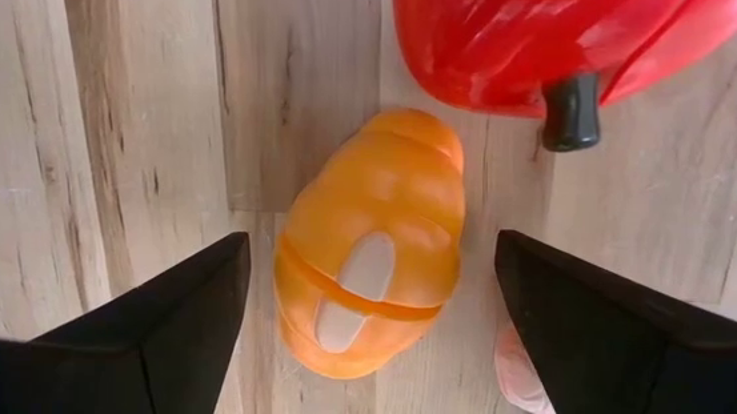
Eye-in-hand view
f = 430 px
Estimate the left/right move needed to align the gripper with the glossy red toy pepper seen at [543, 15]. right 0.017 metres
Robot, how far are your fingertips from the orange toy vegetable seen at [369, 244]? approx. 0.023 metres
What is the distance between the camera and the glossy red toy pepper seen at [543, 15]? approx. 0.058 metres
